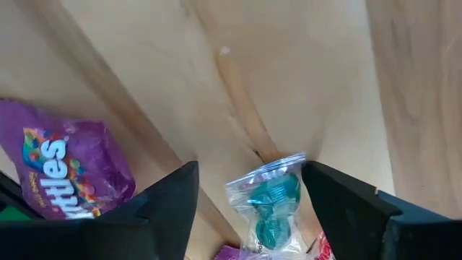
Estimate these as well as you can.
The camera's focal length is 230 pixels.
1. Before grasping the purple packet at x=63, y=152, does the gripper need to go left?
[A] No
[B] Yes
[B] Yes
2. How far is the purple packet at x=63, y=152 from where the picture was taken?
[A] 2.2 cm
[B] 4.6 cm
[C] 18.7 cm
[D] 9.2 cm
[D] 9.2 cm
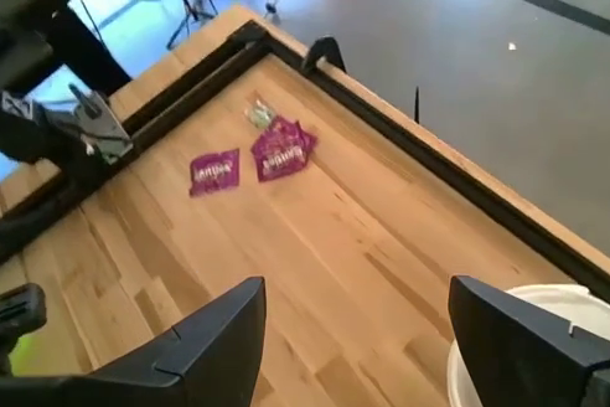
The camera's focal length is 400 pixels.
3. Before grasping the white bucket at x=565, y=299, does the gripper need to go left?
[A] Yes
[B] No
[B] No
4. How far is the white bucket at x=565, y=299 from where the picture was taken?
[A] 16.2 cm
[B] 31.6 cm
[C] 4.3 cm
[D] 8.3 cm
[B] 31.6 cm
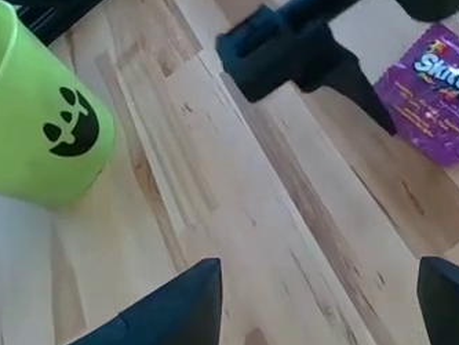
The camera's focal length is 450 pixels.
5. Before grasping the lime green bucket at x=28, y=149, does the gripper need to go left?
[A] Yes
[B] No
[A] Yes
6. How far is the purple packet at x=451, y=97 from where the picture was taken?
[A] 27.5 cm
[B] 19.5 cm
[A] 27.5 cm
